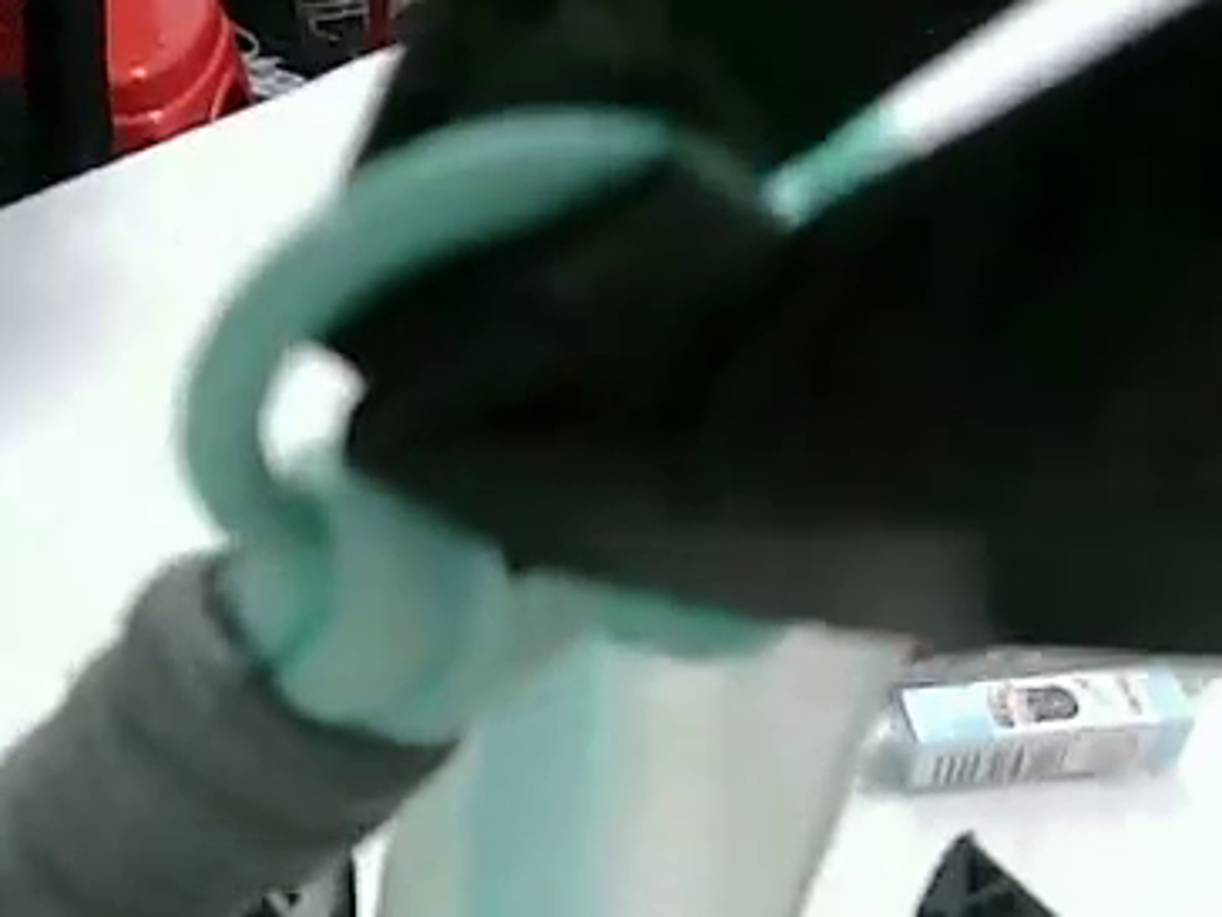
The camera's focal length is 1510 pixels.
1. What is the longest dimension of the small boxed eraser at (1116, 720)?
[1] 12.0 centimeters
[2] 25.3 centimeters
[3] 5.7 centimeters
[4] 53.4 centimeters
3
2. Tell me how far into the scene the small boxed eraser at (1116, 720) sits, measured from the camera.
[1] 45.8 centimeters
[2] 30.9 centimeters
2
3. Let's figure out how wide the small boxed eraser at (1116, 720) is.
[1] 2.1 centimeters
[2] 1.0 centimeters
1
